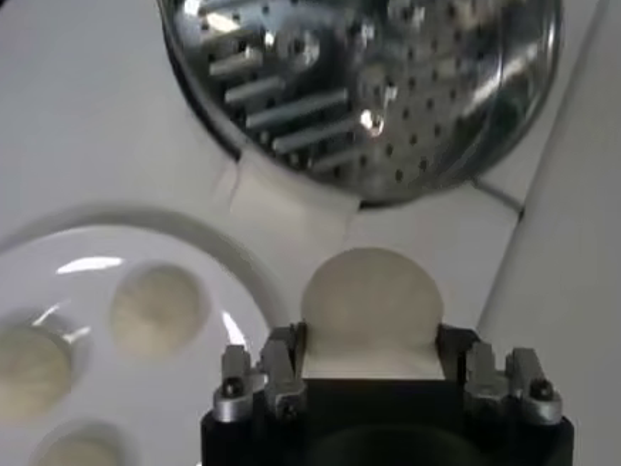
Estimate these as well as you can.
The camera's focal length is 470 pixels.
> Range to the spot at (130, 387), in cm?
46.8 cm
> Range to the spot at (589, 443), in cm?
57.0 cm
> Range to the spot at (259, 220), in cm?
51.0 cm
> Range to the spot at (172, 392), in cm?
47.5 cm
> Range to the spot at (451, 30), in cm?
40.2 cm
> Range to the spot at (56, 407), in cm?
45.3 cm
